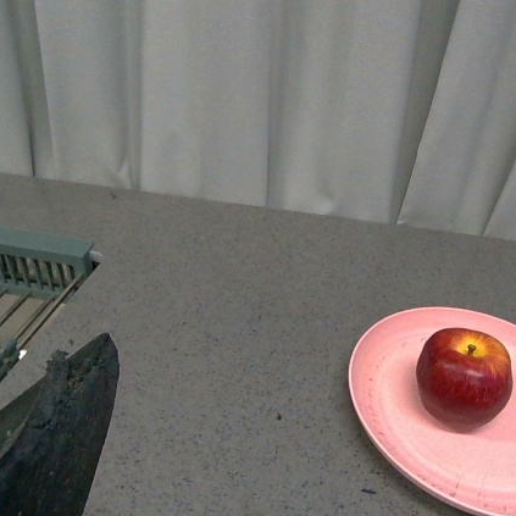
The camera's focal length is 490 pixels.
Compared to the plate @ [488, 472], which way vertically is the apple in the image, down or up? up
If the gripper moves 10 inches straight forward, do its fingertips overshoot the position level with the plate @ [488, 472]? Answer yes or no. yes
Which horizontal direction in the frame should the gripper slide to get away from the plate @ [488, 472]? left
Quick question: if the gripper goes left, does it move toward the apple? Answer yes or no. no
